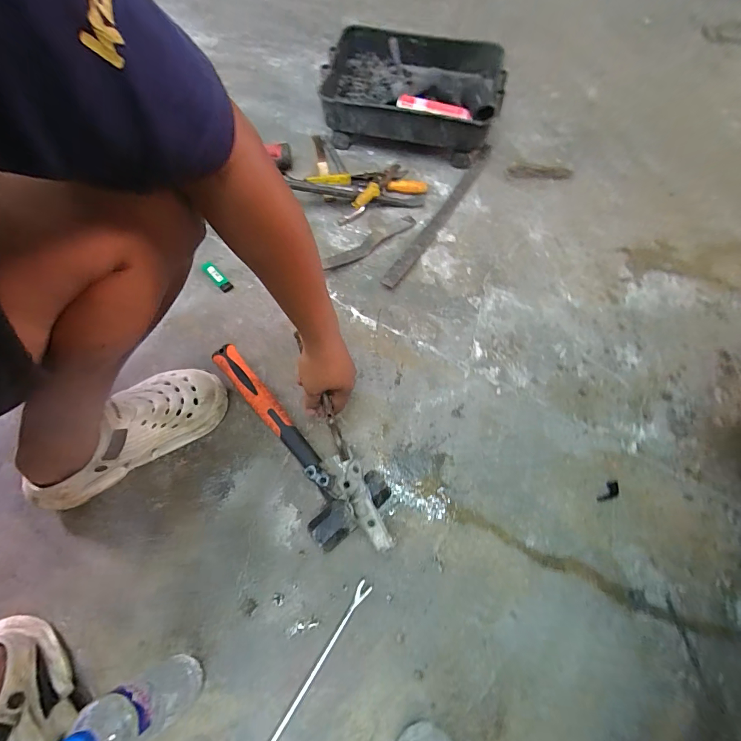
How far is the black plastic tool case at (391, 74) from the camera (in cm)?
87.3
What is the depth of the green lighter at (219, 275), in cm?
73.7
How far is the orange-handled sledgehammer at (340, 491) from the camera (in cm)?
60.2
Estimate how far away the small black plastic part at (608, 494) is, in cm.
57.4
